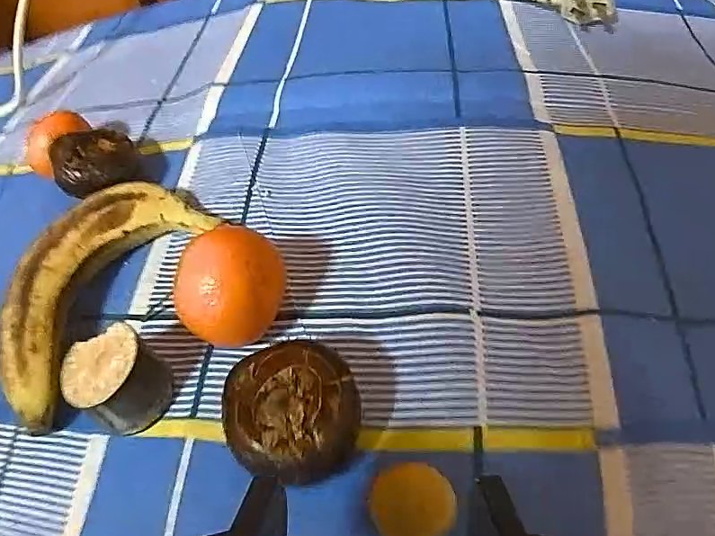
<question>Suppose the length of the small yellow round fruit at (x=410, y=503) minus the length of the dark brown round fruit at (x=290, y=402) came out above zero. Must something have gone wrong?</question>
<answer>Yes</answer>
<question>After a left-right flip of the image, is the dark brown round fruit at (x=290, y=402) to the right or left of the small yellow round fruit at (x=410, y=503)?</question>
<answer>Right</answer>
<question>Which would hide a larger part of the camera image when carried close to the lens, the dark brown round fruit at (x=290, y=402) or the small yellow round fruit at (x=410, y=503)?</question>
<answer>The dark brown round fruit</answer>
<question>In a mirrored, selfie-style preview of this shot, which way from the small yellow round fruit at (x=410, y=503) is the dark wrinkled fruit at (x=95, y=158): left or right?</question>
<answer>Right</answer>
<question>With x growing to the right, is centre_x minus the dark wrinkled fruit at (x=95, y=158)'s x greater than zero?</question>
<answer>Yes</answer>
